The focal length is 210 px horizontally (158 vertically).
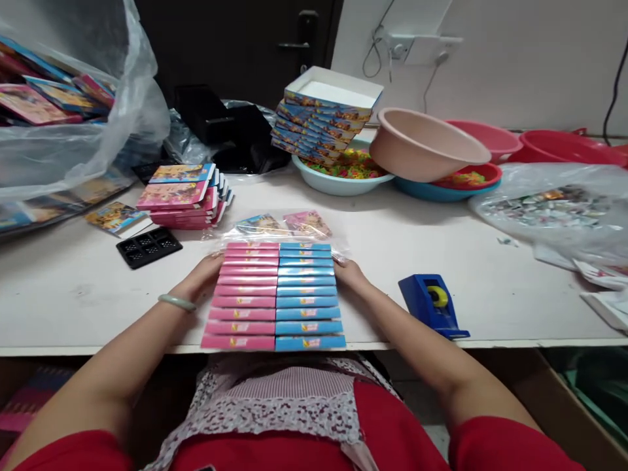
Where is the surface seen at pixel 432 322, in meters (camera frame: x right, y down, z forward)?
(0.215, 0.211, 0.406)

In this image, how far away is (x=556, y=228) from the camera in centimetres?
63.0

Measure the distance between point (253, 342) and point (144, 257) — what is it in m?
0.372

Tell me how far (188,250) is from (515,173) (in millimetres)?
967

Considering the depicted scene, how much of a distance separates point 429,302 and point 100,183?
85.7 centimetres

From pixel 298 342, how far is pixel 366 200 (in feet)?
1.779

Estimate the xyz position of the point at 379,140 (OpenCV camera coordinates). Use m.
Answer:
(0.176, -0.345, 0.586)

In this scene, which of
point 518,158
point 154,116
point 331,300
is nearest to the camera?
point 331,300

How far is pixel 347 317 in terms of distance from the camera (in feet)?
1.412

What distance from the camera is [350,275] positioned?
414mm

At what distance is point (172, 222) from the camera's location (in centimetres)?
46.6

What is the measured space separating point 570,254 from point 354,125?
72.0 centimetres

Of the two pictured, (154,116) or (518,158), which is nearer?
(154,116)

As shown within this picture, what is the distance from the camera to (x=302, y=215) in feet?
1.861

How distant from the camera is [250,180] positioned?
657 mm

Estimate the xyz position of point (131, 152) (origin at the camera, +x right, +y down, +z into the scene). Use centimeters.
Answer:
(-48.9, -29.4, 51.3)

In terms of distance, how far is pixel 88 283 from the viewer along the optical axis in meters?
0.405

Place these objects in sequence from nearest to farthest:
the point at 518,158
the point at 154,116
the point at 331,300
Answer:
the point at 331,300
the point at 154,116
the point at 518,158

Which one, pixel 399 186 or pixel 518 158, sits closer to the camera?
pixel 399 186

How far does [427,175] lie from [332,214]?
284mm

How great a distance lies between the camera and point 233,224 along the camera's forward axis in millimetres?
532

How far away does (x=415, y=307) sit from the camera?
432 millimetres
